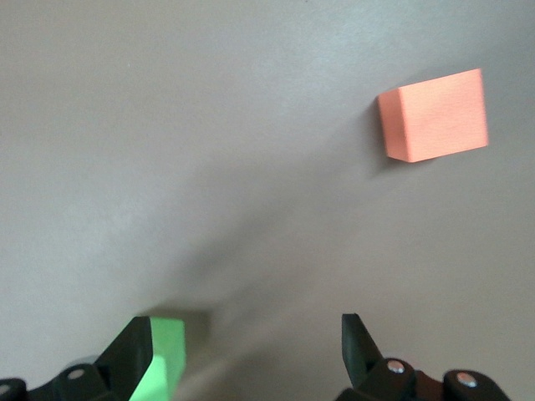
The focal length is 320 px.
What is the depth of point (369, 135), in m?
0.307
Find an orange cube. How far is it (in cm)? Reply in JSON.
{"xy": [433, 119], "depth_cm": 24.3}
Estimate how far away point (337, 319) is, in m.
0.356
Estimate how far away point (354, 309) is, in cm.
35.2
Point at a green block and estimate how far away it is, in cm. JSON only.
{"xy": [156, 386], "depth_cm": 31.8}
